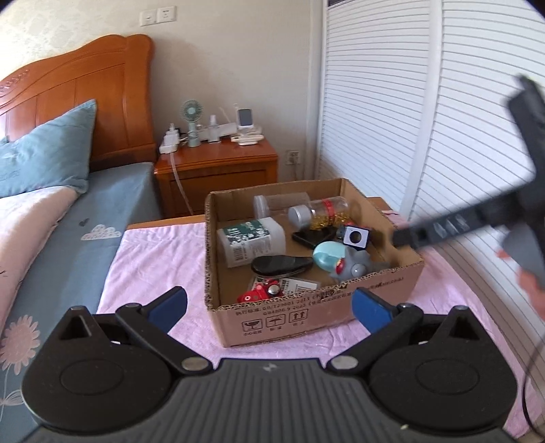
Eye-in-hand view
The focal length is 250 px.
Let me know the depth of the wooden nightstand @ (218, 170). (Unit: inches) 36.3 in
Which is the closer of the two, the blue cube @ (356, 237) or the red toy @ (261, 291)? the red toy
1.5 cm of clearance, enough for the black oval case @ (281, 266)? no
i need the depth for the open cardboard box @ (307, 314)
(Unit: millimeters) 252 mm
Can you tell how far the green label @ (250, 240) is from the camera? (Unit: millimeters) 325 mm
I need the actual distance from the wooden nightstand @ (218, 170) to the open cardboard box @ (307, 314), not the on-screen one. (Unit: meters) 0.772 m
